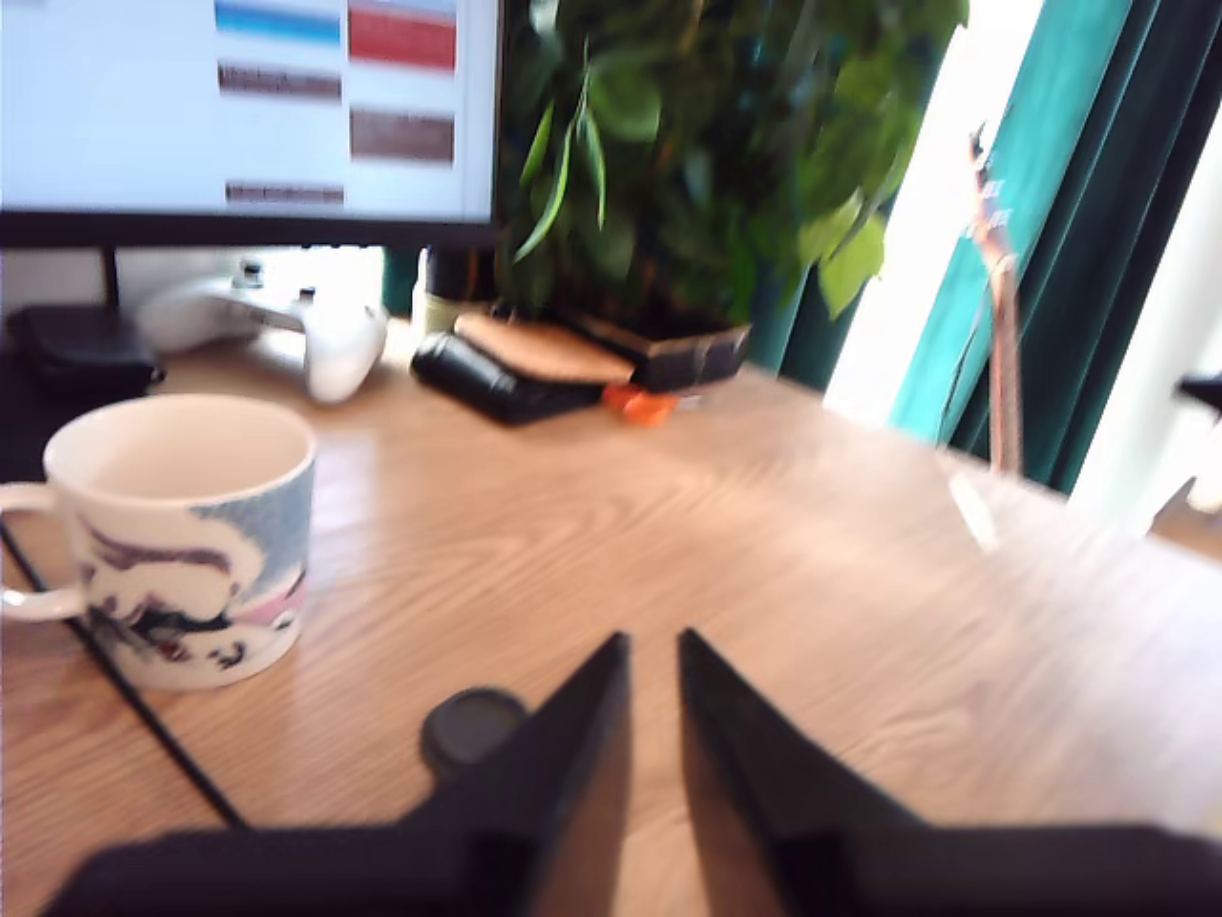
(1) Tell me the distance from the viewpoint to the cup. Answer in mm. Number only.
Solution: 277
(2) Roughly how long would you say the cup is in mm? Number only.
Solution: 111
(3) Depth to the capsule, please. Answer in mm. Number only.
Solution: 275
